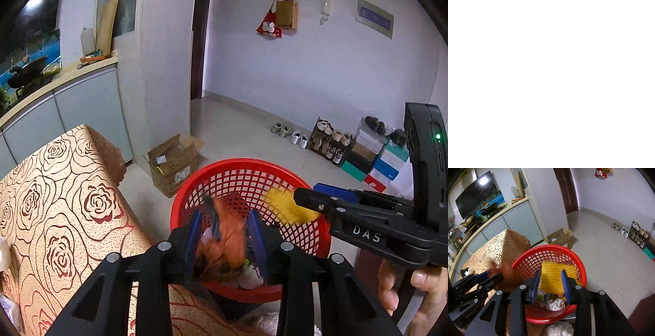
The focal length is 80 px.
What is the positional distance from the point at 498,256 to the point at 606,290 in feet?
3.015

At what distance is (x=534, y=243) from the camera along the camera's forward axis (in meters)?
1.273

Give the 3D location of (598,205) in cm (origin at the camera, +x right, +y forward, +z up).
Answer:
(107.7, 133.3, 107.2)

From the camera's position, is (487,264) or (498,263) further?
(487,264)

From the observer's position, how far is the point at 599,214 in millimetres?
1462

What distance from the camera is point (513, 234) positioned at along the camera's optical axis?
0.495m

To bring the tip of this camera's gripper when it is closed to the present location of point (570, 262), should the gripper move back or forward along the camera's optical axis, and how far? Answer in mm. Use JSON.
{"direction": "forward", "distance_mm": 77}

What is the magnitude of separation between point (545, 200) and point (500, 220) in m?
0.601

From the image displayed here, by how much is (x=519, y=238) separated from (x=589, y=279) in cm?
77.4

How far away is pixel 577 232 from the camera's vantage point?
1.276 m

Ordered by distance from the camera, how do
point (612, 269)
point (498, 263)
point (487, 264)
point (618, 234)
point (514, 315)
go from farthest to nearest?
point (618, 234)
point (612, 269)
point (487, 264)
point (498, 263)
point (514, 315)

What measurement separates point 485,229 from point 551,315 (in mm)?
1131

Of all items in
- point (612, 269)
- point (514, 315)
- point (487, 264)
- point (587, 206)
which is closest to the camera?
point (514, 315)

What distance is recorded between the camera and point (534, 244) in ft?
4.367

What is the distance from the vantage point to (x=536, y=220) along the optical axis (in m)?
1.043

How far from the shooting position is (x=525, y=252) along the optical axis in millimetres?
236

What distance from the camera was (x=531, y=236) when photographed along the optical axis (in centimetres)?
116.7

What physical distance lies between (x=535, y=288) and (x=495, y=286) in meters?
0.074

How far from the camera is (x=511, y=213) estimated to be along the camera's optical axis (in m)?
0.819

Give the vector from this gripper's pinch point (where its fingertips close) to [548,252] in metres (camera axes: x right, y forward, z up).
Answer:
(-0.009, 0.115, 0.037)

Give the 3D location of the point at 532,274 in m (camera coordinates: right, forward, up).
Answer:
(-0.064, 0.261, -0.073)

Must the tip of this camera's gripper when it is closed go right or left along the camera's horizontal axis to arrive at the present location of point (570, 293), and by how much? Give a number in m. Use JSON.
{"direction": "right", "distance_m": 0.018}

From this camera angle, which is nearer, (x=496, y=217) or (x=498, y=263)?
(x=498, y=263)

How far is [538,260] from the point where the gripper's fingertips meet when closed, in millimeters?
144

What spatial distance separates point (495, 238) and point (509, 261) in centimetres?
24.4

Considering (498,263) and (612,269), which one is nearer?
(498,263)

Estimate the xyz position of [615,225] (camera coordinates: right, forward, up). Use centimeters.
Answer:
(119.3, 103.5, 49.7)
